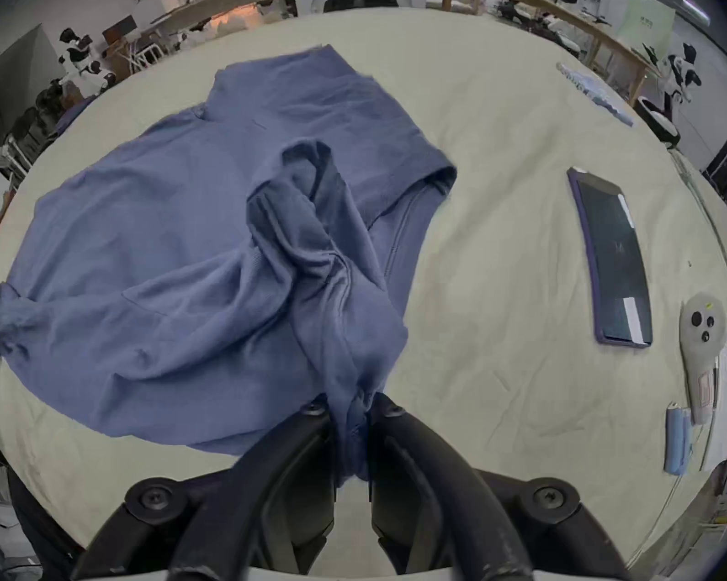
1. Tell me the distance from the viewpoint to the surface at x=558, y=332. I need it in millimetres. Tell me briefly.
Estimated at 138 mm.
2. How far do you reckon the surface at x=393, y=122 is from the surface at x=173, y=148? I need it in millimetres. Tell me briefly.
Somewhere around 200 mm.
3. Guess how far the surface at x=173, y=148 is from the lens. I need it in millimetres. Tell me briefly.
It's 175 mm away.
